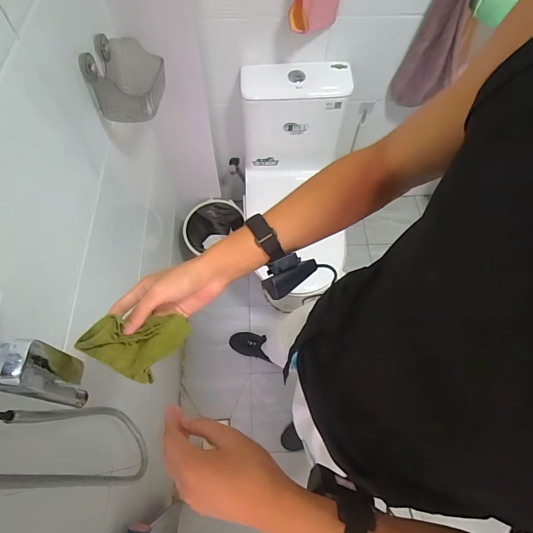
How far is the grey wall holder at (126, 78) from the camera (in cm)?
76.7
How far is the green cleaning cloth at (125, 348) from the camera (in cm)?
43.4
